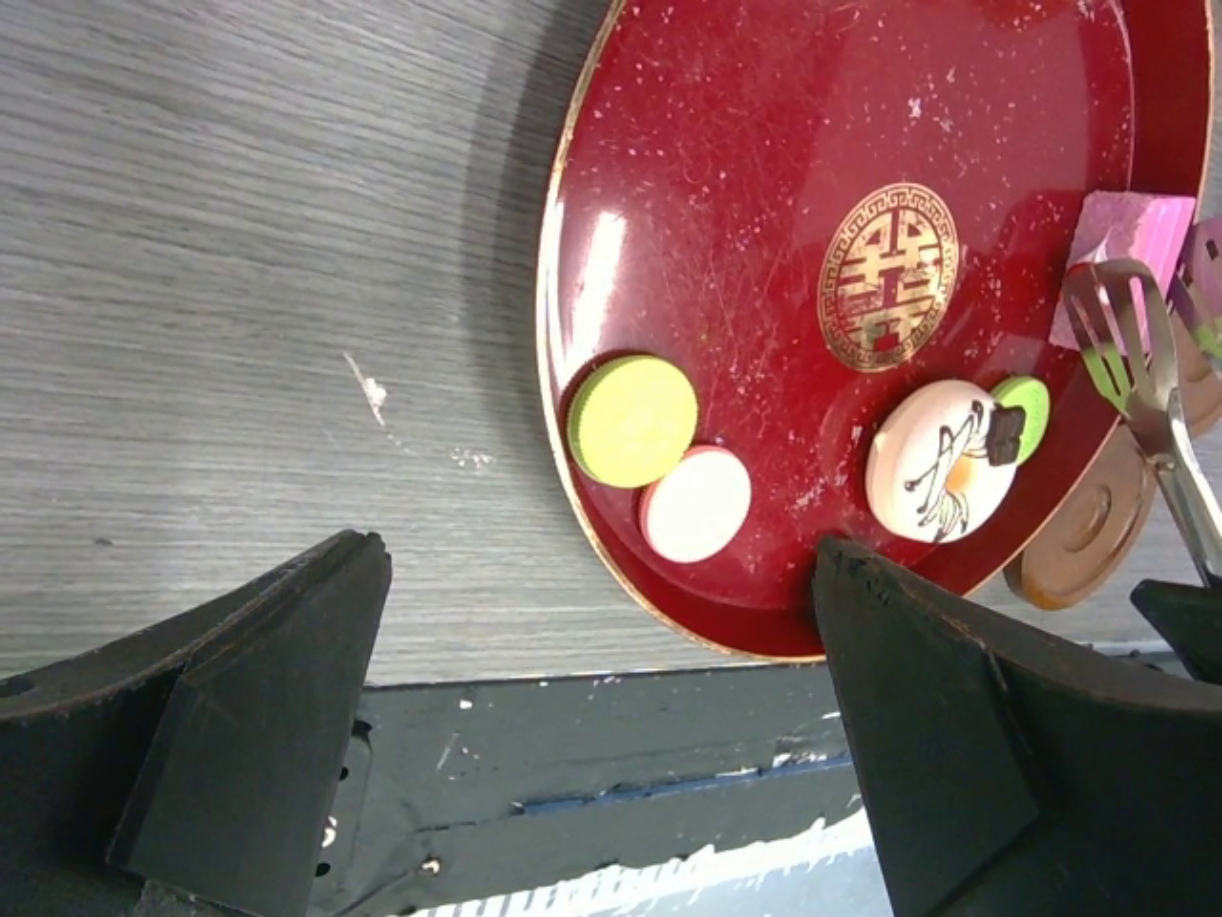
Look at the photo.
> Would you mind estimating how wide the white iced donut at (936, 488) is?
Around 4.7 cm
> Along the viewing direction, how far away is the pink cake slice at (1121, 224)?
Around 30.2 cm
> Depth of the white iced donut at (936, 488) from the viewer?
Around 28.9 cm
> What's the 3D distance the white iced donut at (936, 488) to the pink cake slice at (1121, 224)?
Around 13.5 cm
